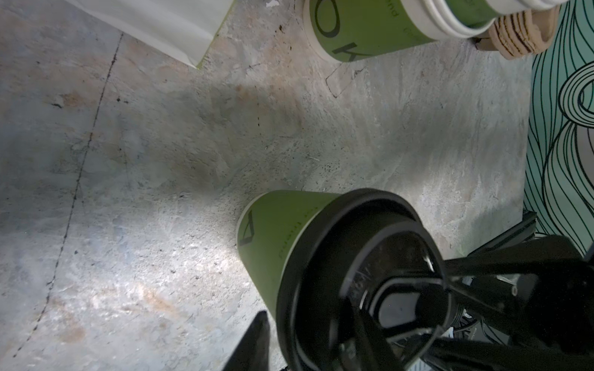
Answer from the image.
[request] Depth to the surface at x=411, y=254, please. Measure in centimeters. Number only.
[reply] 11.2
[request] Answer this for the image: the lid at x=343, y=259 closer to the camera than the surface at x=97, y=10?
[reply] yep
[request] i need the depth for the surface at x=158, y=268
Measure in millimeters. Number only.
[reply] 178
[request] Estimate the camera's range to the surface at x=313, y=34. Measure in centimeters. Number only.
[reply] 20.0
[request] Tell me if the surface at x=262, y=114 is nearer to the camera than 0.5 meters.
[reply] yep
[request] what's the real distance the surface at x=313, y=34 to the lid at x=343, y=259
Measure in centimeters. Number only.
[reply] 17.5
